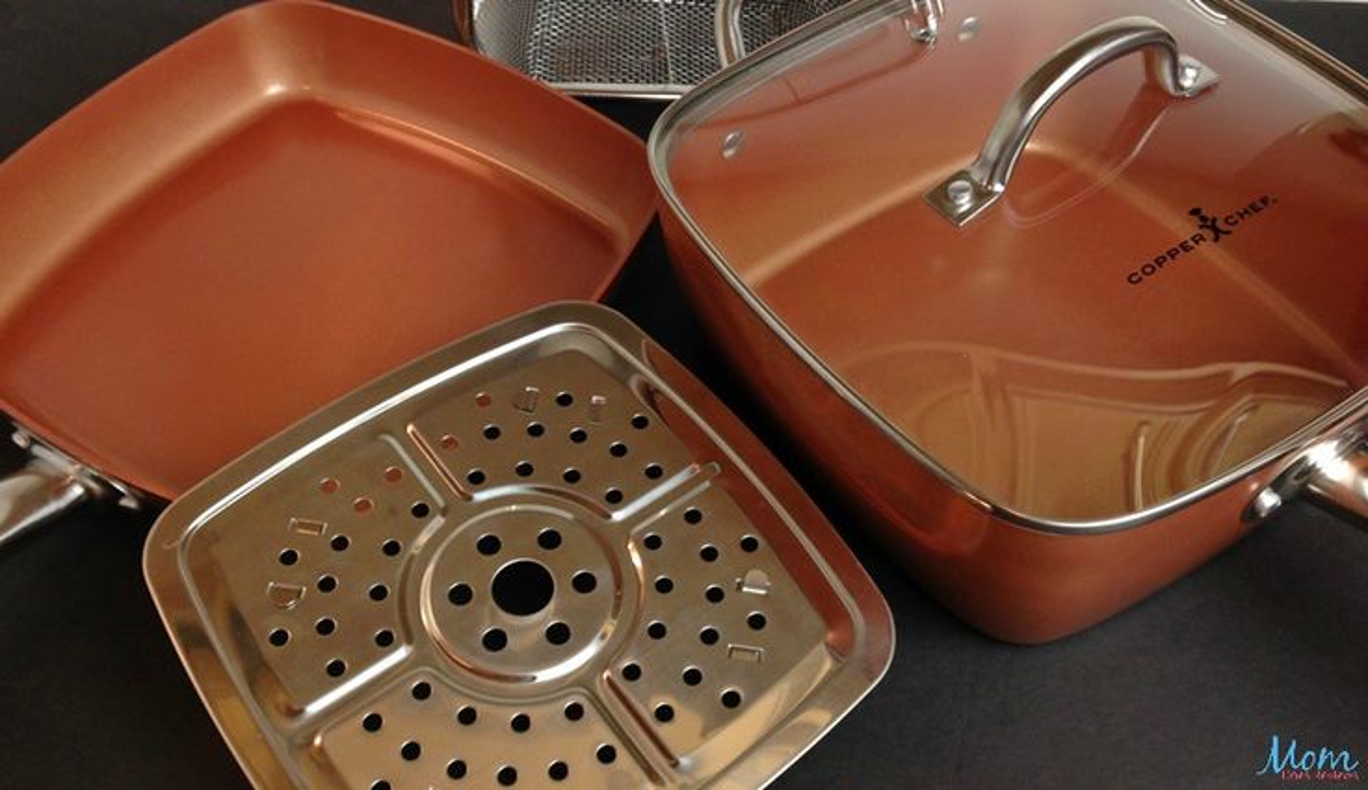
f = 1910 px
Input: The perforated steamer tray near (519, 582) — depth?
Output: Roughly 0.740 m from the viewpoint.
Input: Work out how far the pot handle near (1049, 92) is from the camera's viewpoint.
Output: Maybe 0.720 m.
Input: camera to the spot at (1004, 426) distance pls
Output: I'd say 0.727 m.
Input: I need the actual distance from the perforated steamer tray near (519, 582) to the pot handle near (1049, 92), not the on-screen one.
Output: That's roughly 0.276 m.
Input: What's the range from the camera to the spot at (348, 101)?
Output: Approximately 0.930 m.
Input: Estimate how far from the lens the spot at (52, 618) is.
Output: Roughly 0.778 m.
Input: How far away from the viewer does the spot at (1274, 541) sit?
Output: That's 0.795 m.
